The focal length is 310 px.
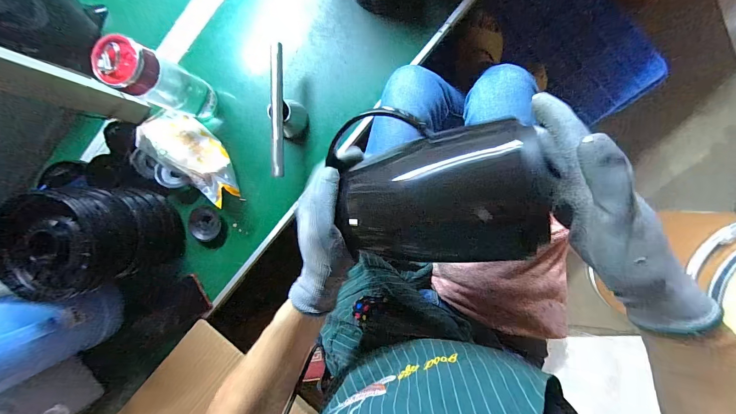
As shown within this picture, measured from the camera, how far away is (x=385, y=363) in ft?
1.211

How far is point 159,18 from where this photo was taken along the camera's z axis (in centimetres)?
61.3

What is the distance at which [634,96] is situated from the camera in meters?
0.818

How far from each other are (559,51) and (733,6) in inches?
36.41

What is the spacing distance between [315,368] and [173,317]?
367mm

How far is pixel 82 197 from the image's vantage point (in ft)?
1.396

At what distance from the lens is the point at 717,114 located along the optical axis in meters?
1.058

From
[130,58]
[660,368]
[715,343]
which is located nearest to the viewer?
[715,343]

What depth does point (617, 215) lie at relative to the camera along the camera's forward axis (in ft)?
0.671

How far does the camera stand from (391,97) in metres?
0.457

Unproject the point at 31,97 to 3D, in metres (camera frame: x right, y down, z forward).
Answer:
(-0.530, -0.172, 0.493)

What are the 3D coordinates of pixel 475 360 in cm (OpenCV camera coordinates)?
(10.9, 15.5, 31.5)

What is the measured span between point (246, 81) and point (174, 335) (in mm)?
597

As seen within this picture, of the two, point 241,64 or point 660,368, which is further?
point 241,64

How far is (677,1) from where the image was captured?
39.97 inches

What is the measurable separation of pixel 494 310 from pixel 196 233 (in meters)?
0.495

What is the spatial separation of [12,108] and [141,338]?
0.462 m

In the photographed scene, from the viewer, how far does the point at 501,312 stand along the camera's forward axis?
1.402 ft

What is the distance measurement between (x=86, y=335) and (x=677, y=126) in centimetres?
173.2

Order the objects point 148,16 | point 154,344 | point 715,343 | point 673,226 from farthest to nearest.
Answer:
point 673,226, point 154,344, point 148,16, point 715,343

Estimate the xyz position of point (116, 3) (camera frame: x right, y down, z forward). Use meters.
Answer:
(-0.488, -0.394, 0.607)

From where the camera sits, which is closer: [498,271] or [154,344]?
[498,271]

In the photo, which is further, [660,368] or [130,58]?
[130,58]
